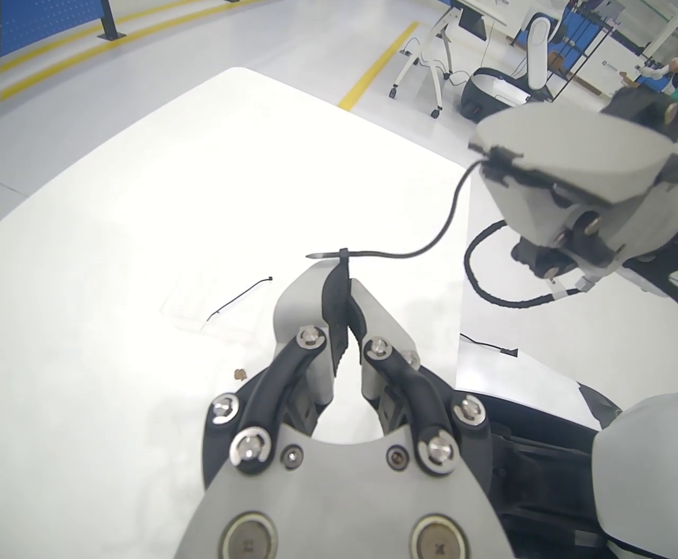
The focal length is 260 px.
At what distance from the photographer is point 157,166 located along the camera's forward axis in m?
0.361

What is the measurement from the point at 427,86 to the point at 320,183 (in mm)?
2615

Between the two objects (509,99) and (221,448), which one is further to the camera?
(509,99)

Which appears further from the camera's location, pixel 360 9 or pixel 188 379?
pixel 360 9

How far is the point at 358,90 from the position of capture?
1975 mm

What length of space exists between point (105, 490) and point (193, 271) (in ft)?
0.715

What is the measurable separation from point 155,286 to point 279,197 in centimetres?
20.9

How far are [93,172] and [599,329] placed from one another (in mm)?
2160

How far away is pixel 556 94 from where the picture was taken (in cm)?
324.9

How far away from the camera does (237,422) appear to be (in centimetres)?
7.0

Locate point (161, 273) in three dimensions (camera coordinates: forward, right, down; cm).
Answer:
(29.0, -21.6, -0.7)

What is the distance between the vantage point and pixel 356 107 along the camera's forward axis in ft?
6.064

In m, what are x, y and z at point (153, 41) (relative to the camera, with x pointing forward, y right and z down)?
(1.639, -1.369, -1.698)

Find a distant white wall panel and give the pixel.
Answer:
(609, 62)

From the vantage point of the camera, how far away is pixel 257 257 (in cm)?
33.3

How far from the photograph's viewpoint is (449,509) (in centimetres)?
5.0

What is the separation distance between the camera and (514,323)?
1264 millimetres

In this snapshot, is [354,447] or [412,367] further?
[412,367]
